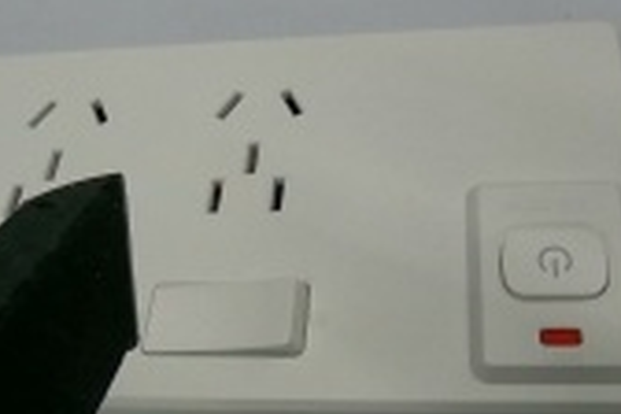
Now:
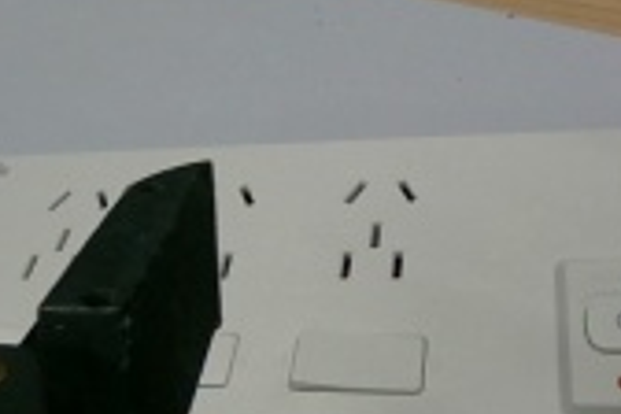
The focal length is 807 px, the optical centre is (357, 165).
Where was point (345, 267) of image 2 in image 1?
[214, 199]
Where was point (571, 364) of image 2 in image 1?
[482, 314]
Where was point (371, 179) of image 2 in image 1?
[249, 89]
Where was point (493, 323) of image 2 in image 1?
[391, 265]
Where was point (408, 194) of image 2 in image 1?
[293, 106]
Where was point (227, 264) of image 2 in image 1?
hidden
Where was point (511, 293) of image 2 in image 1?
[414, 227]
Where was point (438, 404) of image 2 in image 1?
[322, 368]
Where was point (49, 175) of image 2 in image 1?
out of view
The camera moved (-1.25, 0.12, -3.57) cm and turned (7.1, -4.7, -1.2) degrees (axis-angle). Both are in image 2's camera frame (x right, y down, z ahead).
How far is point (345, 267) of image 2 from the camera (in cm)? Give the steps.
In image 1: (214, 199)
Lens distortion: small
With the camera's turn undone = (214, 199) rotated by (-7.1, 4.7, 1.2) degrees = (278, 297)
Parallax in x = 278 - 345 = -67 px
Pixels from centre = 278 - 357 = -79 px
Depth = (focal length * move right - pixels from centre * move ahead) / parallax = (807 * (-1.25) - (-79) * (-3.57)) / (-67) = (-1008.75 - 282.03) / (-67) = -1290.78 / (-67) = 19.3 cm
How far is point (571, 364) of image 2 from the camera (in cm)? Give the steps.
In image 1: (482, 314)
Lens distortion: small
With the camera's turn undone = (482, 314) rotated by (-7.1, 4.7, 1.2) degrees = (552, 427)
Parallax in y = 427 - 364 = 63 px
Pixels from centre = 427 - 165 = 262 px
Depth = (focal length * move down - pixels from centre * move ahead) / parallax = (807 * 0.12 - 262 * (-3.57)) / 63 = (96.84 - (-935.34)) / 63 = 1032.18 / 63 = 16.4 cm
